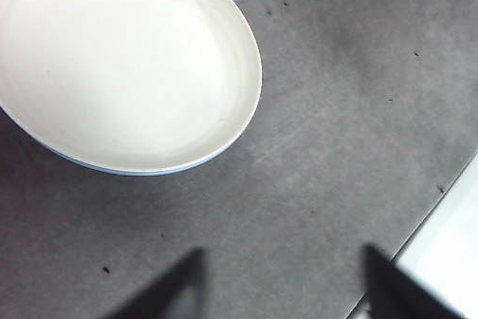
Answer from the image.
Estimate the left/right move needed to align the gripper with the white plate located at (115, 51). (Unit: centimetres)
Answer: Left 13.5 cm
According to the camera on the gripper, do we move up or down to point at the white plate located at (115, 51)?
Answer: Up
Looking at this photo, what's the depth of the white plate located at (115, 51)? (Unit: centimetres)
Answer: 34.0 cm
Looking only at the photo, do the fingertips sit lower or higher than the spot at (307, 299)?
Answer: Higher
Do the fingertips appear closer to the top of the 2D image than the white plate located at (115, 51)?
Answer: No
